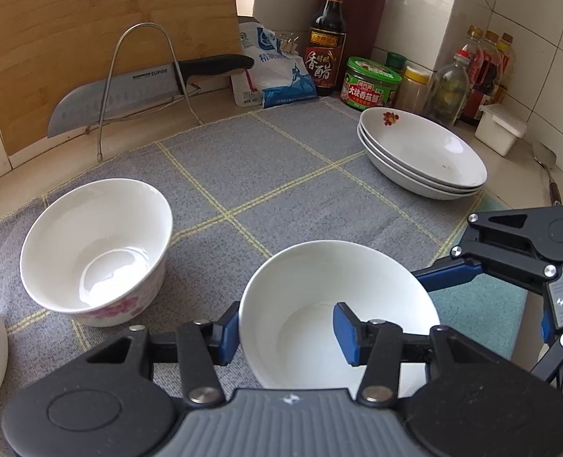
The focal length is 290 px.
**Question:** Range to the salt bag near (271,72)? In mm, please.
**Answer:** 411 millimeters

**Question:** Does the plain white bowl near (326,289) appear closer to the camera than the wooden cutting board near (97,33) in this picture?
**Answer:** Yep

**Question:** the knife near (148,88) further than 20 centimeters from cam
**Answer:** Yep

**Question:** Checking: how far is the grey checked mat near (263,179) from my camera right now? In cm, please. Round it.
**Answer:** 30 centimeters

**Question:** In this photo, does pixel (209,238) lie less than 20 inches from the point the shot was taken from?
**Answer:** Yep

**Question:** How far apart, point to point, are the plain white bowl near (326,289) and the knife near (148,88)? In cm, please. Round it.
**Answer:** 31 centimeters

